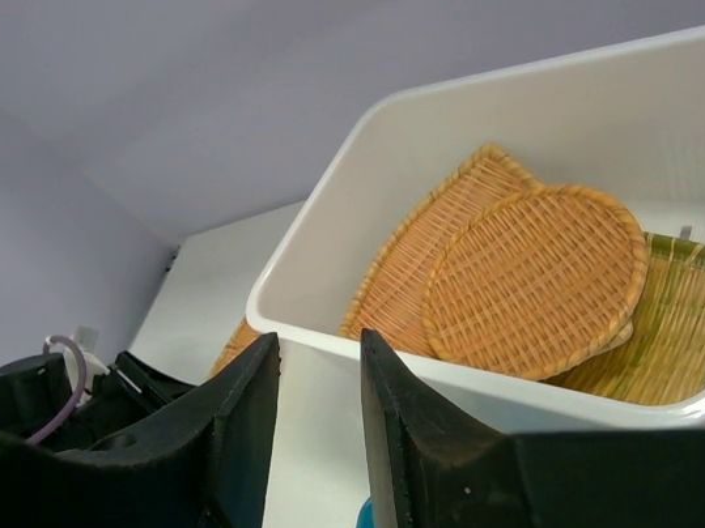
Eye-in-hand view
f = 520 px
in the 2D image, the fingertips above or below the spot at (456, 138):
Below.
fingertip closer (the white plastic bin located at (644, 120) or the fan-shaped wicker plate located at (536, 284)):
The fan-shaped wicker plate.
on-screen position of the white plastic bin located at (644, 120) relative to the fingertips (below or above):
Above.
